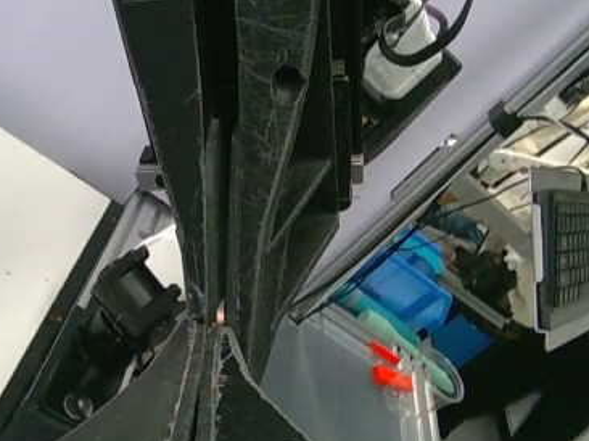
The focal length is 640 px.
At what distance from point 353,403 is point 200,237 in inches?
31.40

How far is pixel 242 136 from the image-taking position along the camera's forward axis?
161 mm

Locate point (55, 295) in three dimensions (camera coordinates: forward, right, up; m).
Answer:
(0.668, -0.262, -0.082)

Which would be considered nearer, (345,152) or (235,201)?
(235,201)

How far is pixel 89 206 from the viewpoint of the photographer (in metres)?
0.805

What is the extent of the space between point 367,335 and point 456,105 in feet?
1.405

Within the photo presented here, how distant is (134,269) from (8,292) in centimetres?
16.5

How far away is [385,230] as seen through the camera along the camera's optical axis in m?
0.863

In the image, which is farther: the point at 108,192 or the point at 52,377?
the point at 108,192

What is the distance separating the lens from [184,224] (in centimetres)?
16.1

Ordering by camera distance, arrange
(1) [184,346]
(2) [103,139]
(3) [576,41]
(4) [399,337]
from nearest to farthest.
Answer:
(1) [184,346] → (3) [576,41] → (2) [103,139] → (4) [399,337]

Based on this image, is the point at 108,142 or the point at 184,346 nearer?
the point at 184,346

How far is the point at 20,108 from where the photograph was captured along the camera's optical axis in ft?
2.729

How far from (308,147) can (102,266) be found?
60.0 cm

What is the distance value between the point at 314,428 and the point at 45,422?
1.231 ft

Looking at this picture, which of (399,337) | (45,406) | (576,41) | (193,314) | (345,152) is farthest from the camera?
(399,337)

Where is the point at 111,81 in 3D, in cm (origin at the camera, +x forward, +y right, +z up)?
(80.6, -23.5, 17.9)

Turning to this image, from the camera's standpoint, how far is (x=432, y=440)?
96.8 centimetres

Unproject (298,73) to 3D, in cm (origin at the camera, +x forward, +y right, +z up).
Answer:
(16.1, 0.1, 3.6)

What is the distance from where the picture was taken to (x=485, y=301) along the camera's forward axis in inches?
60.78

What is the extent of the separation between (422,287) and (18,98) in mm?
759

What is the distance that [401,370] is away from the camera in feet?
3.370

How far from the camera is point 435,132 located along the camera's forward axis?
80.7cm
